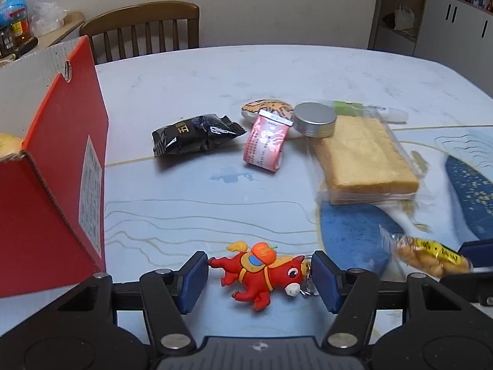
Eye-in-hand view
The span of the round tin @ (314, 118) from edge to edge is 38 millimeters.
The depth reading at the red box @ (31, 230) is 110 millimeters.
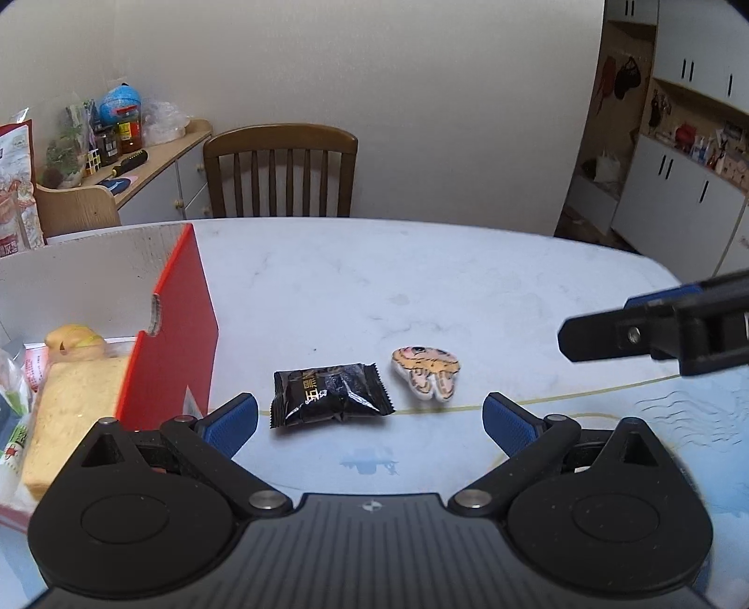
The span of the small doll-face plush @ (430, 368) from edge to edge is 43 millimeters.
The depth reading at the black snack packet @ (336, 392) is 227 millimeters.
